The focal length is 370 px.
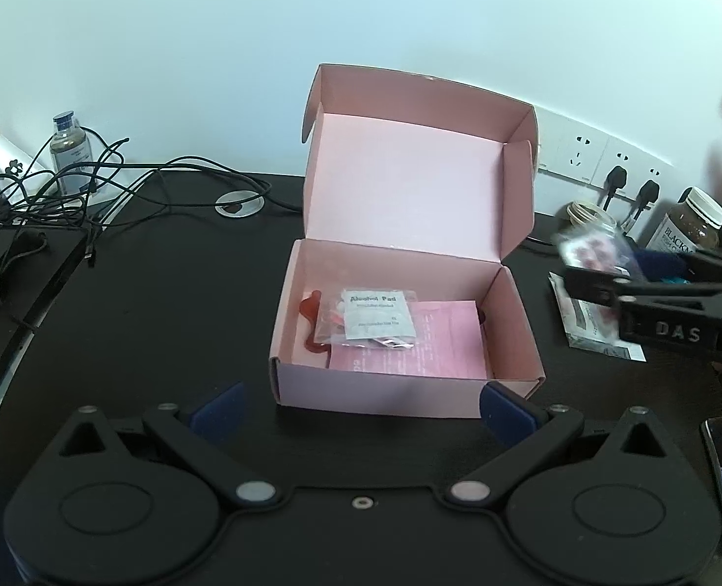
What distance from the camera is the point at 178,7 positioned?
12.57 inches

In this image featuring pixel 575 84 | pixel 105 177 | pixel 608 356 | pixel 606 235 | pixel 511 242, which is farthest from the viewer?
pixel 105 177

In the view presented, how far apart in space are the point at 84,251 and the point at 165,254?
12.8 centimetres

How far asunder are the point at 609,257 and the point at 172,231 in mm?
411

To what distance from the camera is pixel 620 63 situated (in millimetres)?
344

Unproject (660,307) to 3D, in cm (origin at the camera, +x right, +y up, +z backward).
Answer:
(13.0, -0.6, -12.0)

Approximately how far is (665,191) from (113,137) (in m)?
0.93

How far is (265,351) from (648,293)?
0.26 metres

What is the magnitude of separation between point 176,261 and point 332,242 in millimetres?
167

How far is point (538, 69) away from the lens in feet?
1.24

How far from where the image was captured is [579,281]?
0.19m

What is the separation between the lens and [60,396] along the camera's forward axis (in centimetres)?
20.7

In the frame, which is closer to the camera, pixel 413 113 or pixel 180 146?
pixel 413 113

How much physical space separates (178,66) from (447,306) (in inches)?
17.86

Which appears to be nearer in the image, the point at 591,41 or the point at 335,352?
the point at 335,352

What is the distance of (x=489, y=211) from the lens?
0.962ft

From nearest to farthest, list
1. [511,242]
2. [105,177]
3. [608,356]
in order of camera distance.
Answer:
[511,242] < [608,356] < [105,177]

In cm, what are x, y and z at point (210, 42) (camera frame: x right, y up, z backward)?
(-19.3, 32.3, -36.1)

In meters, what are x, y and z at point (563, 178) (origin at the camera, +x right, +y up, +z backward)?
(0.309, 0.177, -0.481)

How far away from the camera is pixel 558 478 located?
2.29 inches

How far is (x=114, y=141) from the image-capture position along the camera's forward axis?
440 millimetres

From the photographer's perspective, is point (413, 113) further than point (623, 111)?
No

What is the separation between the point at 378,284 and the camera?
31.3 cm
